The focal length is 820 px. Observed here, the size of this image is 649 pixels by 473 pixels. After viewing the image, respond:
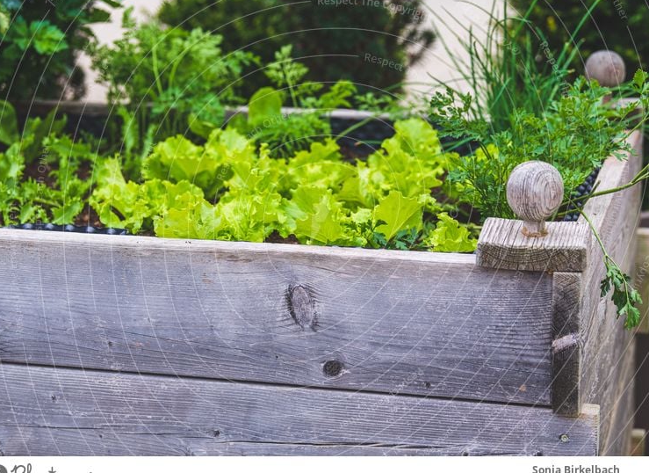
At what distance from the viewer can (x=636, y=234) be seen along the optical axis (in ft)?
9.00

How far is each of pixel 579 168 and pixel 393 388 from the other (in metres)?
0.57

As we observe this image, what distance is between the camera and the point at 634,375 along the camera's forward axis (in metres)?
2.83

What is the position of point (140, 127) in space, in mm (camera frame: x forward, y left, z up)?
(2601, 584, 346)

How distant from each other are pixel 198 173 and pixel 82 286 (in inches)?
22.4

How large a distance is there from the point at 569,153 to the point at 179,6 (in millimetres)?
2950

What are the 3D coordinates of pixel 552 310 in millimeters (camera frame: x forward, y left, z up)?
(1340, -372, -121)

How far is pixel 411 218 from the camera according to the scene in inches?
65.0

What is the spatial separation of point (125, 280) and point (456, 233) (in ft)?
2.10

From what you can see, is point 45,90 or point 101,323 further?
point 45,90

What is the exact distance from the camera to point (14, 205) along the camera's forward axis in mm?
2103

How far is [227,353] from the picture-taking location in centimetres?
150

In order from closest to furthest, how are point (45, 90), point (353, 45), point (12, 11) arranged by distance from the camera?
point (12, 11) → point (45, 90) → point (353, 45)

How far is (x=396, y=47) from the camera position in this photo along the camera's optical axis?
3727mm

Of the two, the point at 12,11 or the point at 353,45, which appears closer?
the point at 12,11

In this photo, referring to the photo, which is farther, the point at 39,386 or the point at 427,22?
the point at 427,22

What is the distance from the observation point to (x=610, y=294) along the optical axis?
1811 mm

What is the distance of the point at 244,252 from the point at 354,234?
10.7 inches

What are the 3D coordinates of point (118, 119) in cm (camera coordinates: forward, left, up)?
(268, 67, 38)

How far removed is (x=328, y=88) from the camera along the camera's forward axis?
365 centimetres

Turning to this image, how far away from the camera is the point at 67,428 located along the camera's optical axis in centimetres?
163

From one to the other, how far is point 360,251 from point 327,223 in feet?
0.59

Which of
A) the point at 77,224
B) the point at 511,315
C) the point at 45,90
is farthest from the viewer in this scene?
the point at 45,90
